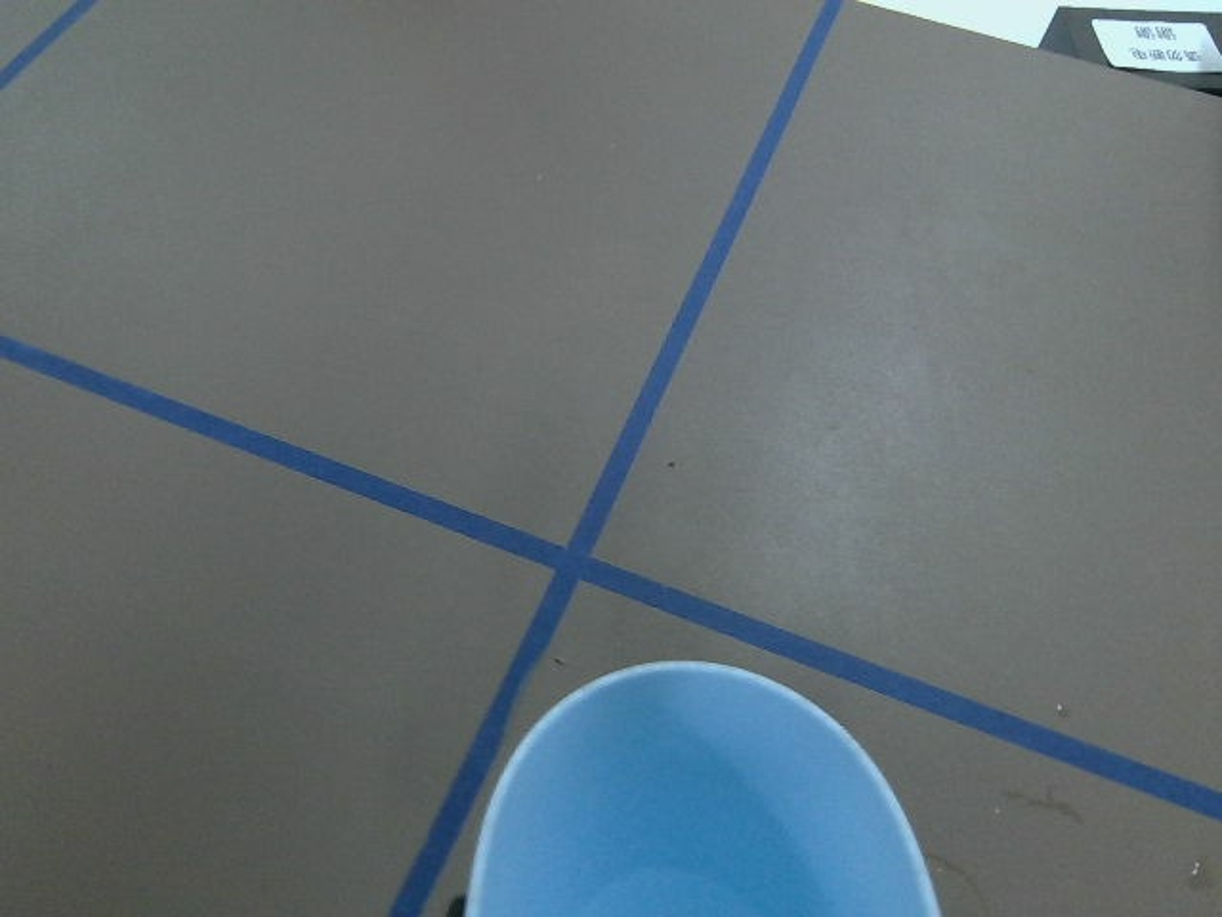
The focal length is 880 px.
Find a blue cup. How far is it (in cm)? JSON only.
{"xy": [745, 788], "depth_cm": 15.9}
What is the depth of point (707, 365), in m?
0.40
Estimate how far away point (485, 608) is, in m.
0.34
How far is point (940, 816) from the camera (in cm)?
30.7
